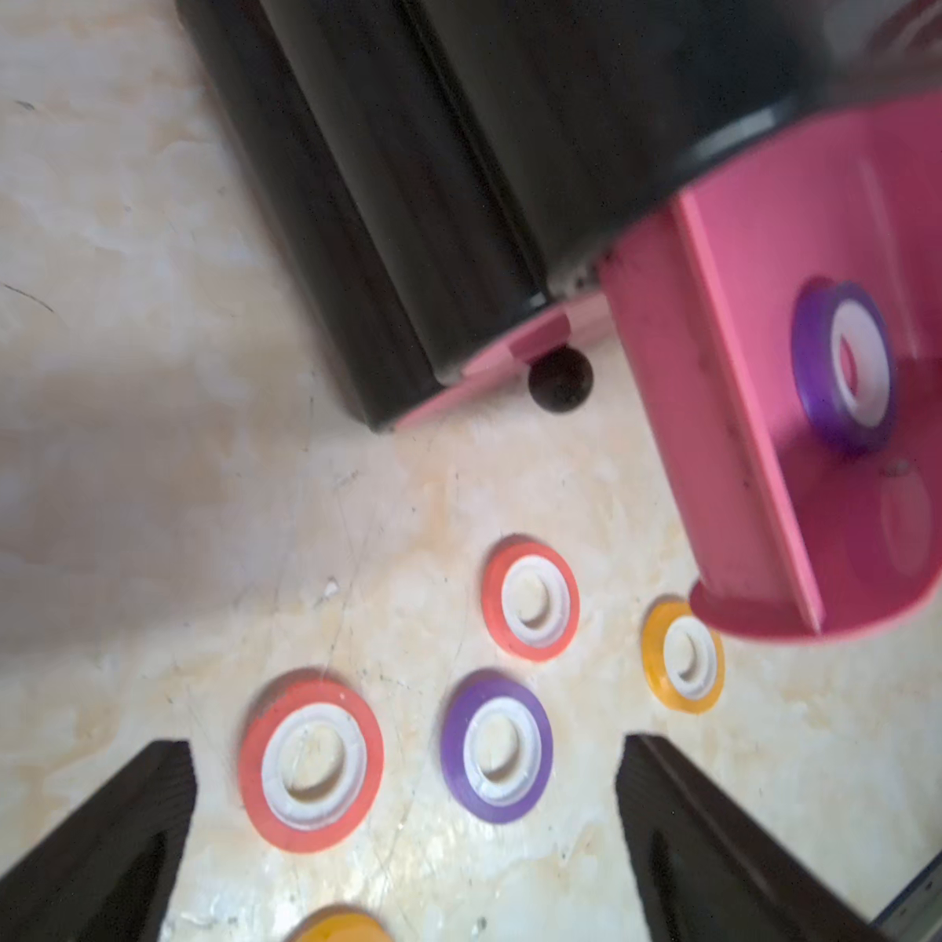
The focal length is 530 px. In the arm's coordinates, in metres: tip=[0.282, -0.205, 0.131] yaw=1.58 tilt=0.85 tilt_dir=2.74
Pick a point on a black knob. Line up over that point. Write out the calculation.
Black knob: pixel (561, 377)
Where the gripper would land: (275, 697)
Offset right in the picture ≈ 0.118 m
Offset up in the picture ≈ 0.127 m
Picture right, in the arm's axes = (cos(yaw), sin(yaw)) = (cos(1.58), sin(1.58)) = (-0.009, 1.000)
Picture up, in the arm's axes = (-sin(yaw), cos(yaw)) = (-1.000, -0.009)
Move = offset right · picture right + offset up · picture up = 0.118 · (-0.009, 1.000) + 0.127 · (-1.000, -0.009) = (-0.128, 0.117) m
Goal = tip + move = (0.282, -0.205) + (-0.128, 0.117) = (0.154, -0.088) m
Distance to move = √((-0.128)² + 0.117²) = 0.173 m
Lined up to begin with (within 0.02 m)? 0.173 ≥ 0.02, so no
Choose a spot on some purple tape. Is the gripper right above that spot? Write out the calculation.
Purple tape: pixel (498, 796)
Where the gripper would land: (275, 697)
Offset right in the picture ≈ 0.099 m
Offset up in the picture ≈ -0.043 m
Picture right, in the arm's axes = (cos(yaw), sin(yaw)) = (cos(1.58), sin(1.58)) = (-0.009, 1.000)
Picture up, in the arm's axes = (-sin(yaw), cos(yaw)) = (-1.000, -0.009)
Move = offset right · picture right + offset up · picture up = 0.099 · (-0.009, 1.000) + (-0.043) · (-1.000, -0.009) = (0.042, 0.099) m
Goal = tip + move = (0.282, -0.205) + (0.042, 0.099) = (0.324, -0.106) m
Distance to move = √(0.042² + 0.099²) = 0.108 m
Lined up (within 0.02 m)? 0.108 ≥ 0.02, so no
